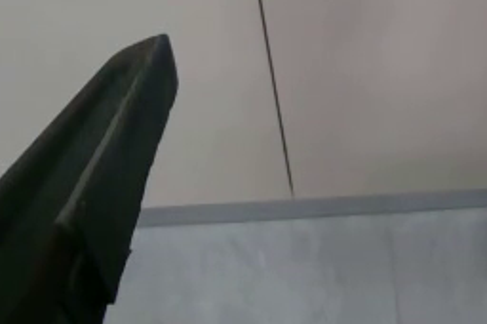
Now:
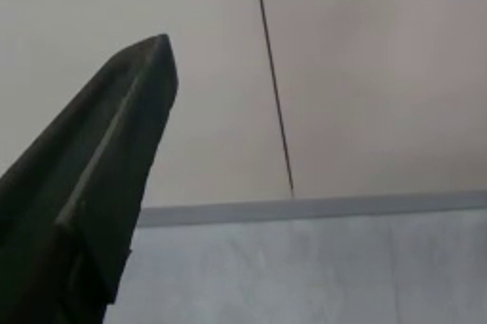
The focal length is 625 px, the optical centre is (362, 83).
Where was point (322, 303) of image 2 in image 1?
[322, 303]
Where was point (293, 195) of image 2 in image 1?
[293, 194]
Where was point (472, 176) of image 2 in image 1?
[472, 175]
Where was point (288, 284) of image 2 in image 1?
[288, 284]
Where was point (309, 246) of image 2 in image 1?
[308, 246]
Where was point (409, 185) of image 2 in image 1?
[409, 185]
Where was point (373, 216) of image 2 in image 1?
[373, 215]
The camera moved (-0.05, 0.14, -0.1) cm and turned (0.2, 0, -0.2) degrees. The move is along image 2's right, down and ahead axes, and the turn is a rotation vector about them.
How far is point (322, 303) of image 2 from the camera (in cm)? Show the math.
Match in image 1: (322, 303)
Lens distortion: small
Corrected for the turn = (322, 303) rotated by (-0.2, 0, 0.2) degrees = (321, 305)
Parallax in y = 305 - 303 = 2 px, too small to triangulate
Estimated depth ~ 80.0 cm
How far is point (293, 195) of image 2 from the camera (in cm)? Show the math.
Match in image 1: (293, 194)
Lens distortion: small
Corrected for the turn = (293, 194) rotated by (-0.2, 0, 0.2) degrees = (293, 196)
Parallax in y = 196 - 195 = 1 px, too small to triangulate
Estimated depth ~ 77.9 cm
